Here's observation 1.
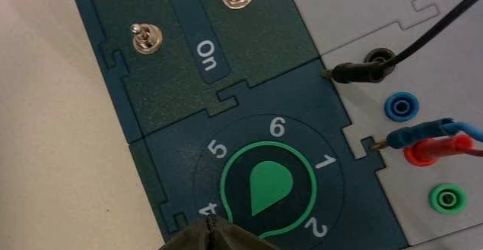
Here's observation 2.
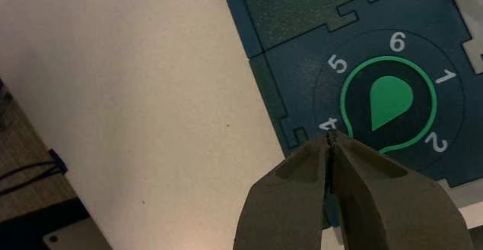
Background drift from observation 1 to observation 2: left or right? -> Right
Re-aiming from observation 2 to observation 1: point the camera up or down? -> Up
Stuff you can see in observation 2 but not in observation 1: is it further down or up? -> Down
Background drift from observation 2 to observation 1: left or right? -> Left
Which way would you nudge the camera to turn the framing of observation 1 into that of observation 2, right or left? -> Left
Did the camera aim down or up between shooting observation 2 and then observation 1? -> Up
